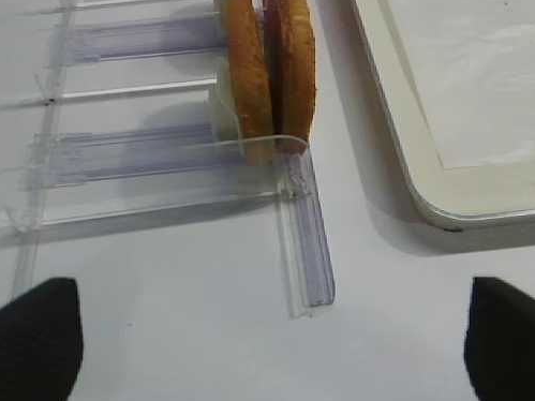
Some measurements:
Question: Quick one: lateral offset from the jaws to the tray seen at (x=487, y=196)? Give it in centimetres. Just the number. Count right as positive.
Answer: 13.4

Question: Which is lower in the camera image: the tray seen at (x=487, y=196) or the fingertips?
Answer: the fingertips

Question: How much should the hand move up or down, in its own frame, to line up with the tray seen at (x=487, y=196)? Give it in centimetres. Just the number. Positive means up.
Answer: -5.1

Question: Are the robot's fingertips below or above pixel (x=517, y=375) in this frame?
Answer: above

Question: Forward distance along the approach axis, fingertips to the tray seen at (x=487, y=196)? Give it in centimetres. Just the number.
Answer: 20.0

